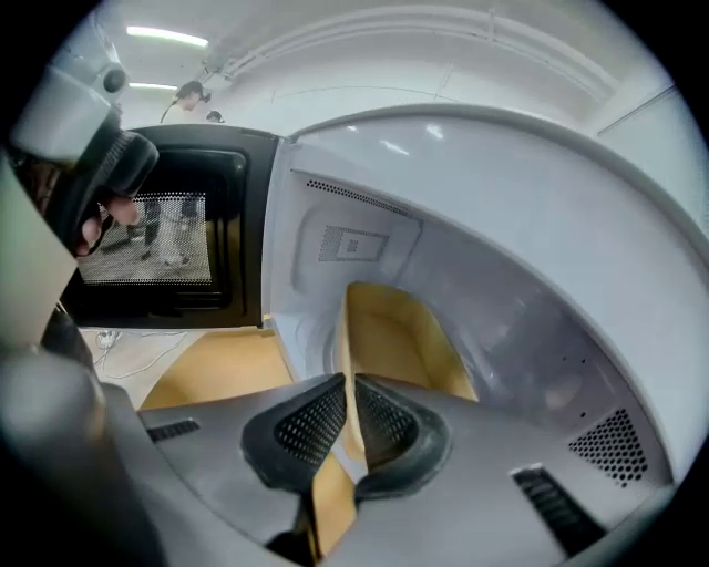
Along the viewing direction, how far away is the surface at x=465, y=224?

3.6 centimetres

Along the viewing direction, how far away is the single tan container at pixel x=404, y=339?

18.2 centimetres

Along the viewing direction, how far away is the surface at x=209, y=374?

15.2 centimetres

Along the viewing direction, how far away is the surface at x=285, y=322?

20.7 centimetres

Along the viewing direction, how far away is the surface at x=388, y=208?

21.9 centimetres

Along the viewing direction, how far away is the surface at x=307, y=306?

23.7 centimetres

